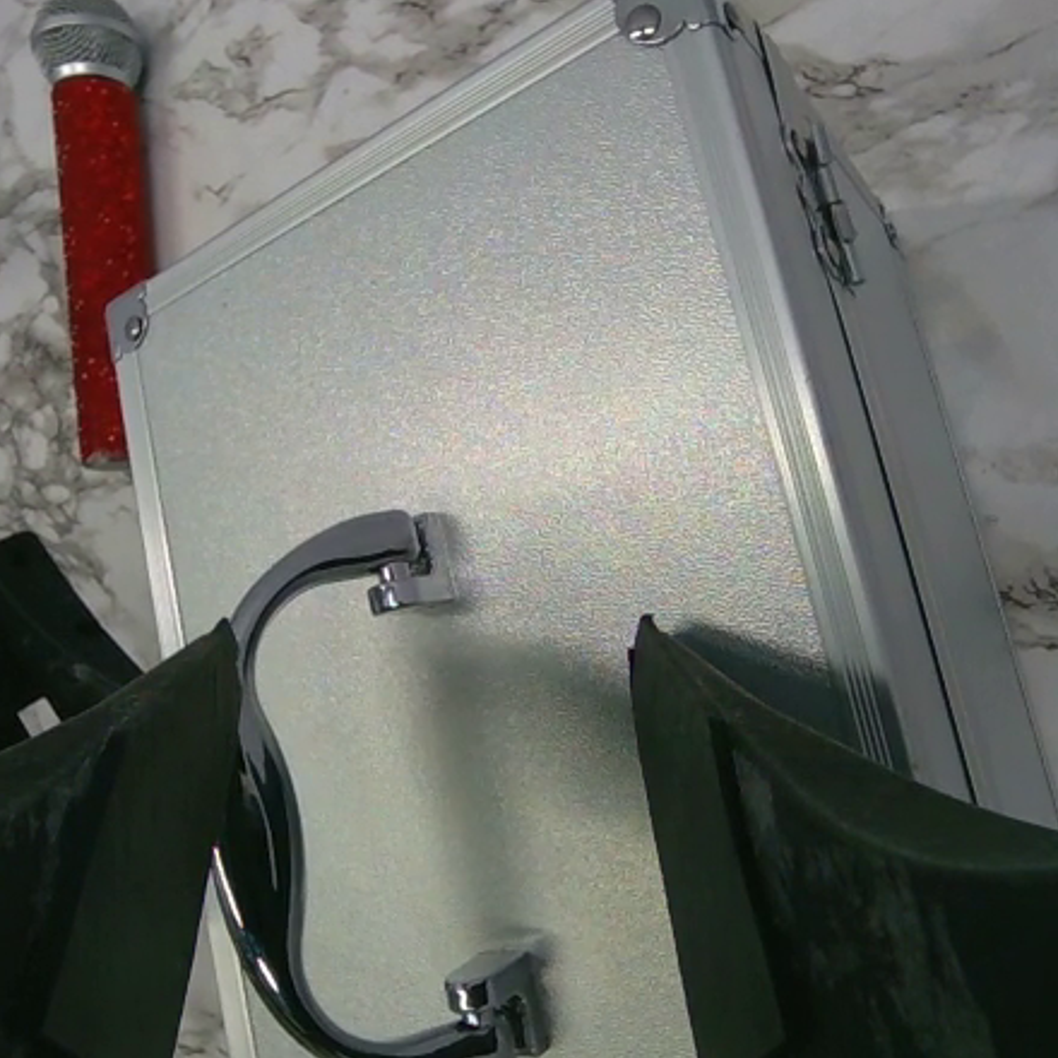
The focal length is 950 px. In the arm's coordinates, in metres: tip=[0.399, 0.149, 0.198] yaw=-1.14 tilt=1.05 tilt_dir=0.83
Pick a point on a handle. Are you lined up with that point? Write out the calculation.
Handle: pixel (388, 547)
Spot straight below the gripper: (513, 645)
Gap right in the picture ≈ -0.018 m
Gap up in the picture ≈ 0.018 m
Picture right, in the arm's axes = (cos(yaw), sin(yaw)) = (cos(-1.14), sin(-1.14)) = (0.418, -0.909)
Picture up, in the arm's axes = (-sin(yaw), cos(yaw)) = (0.909, 0.418)
Move = gap right × picture right + gap up × picture up = -0.018 × (0.418, -0.909) + 0.018 × (0.909, 0.418) = (0.009, 0.024) m
Goal = tip + move = (0.399, 0.149) + (0.009, 0.024) = (0.408, 0.173) m
Distance to move = √(0.009² + 0.024²) = 0.026 m
Lined up (within 0.02 m)? 0.026 ≥ 0.02, so no
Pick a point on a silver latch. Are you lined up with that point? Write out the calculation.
Silver latch: pixel (811, 150)
Spot straight below the gripper: (513, 645)
Gap right in the picture ≈ 0.046 m
Gap up in the picture ≈ 0.092 m
Picture right, in the arm's axes = (cos(yaw), sin(yaw)) = (cos(-1.14), sin(-1.14)) = (0.418, -0.909)
Picture up, in the arm's axes = (-sin(yaw), cos(yaw)) = (0.909, 0.418)
Move = gap right × picture right + gap up × picture up = 0.046 × (0.418, -0.909) + 0.092 × (0.909, 0.418) = (0.103, -0.003) m
Goal = tip + move = (0.399, 0.149) + (0.103, -0.003) = (0.502, 0.146) m
Distance to move = √(0.103² + (-0.003)²) = 0.103 m
Lined up (within 0.02 m)? 0.103 ≥ 0.02, so no
